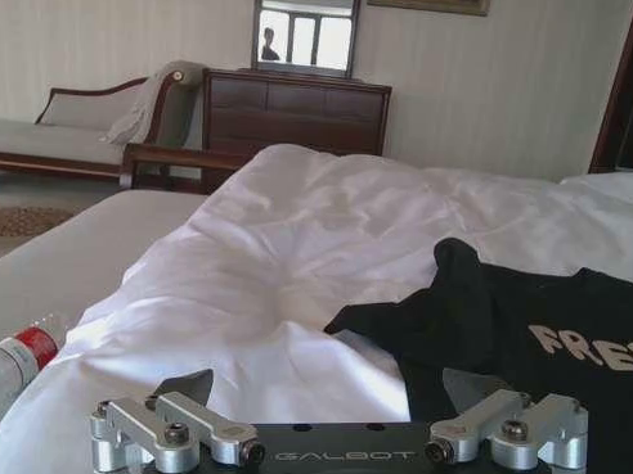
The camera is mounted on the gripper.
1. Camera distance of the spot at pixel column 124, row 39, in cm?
354.4 cm
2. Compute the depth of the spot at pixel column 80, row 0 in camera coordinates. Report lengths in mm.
3476 mm
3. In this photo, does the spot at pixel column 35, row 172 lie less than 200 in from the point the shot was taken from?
Yep
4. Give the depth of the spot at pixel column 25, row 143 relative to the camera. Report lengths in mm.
2990 mm
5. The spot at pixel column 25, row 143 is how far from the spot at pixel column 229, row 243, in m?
2.893 m
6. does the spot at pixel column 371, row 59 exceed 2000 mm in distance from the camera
Yep
